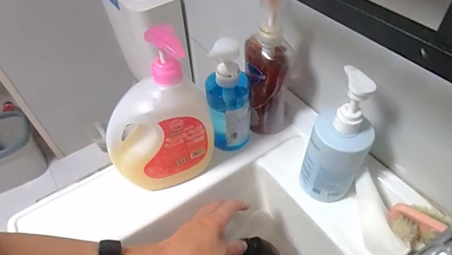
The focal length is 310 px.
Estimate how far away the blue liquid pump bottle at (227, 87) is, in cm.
47.4
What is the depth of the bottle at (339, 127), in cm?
40.4
